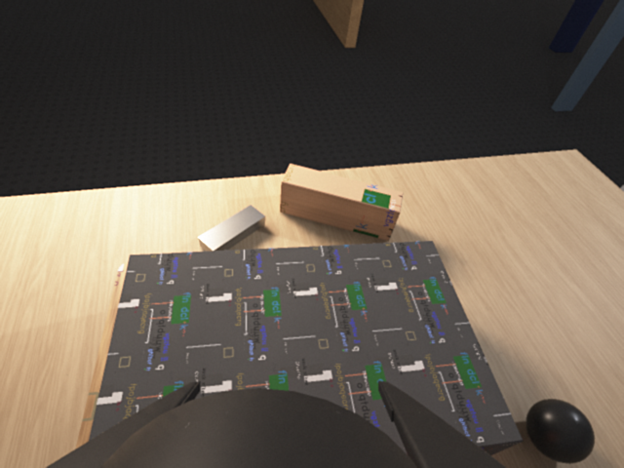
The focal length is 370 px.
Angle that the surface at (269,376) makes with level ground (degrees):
0
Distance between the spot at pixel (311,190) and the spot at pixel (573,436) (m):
0.29
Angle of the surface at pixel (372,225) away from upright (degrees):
0
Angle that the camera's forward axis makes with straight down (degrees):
41
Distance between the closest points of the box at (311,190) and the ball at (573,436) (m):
0.19
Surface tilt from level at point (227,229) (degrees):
0
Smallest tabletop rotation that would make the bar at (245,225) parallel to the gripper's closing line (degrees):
48
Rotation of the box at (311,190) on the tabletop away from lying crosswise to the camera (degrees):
15
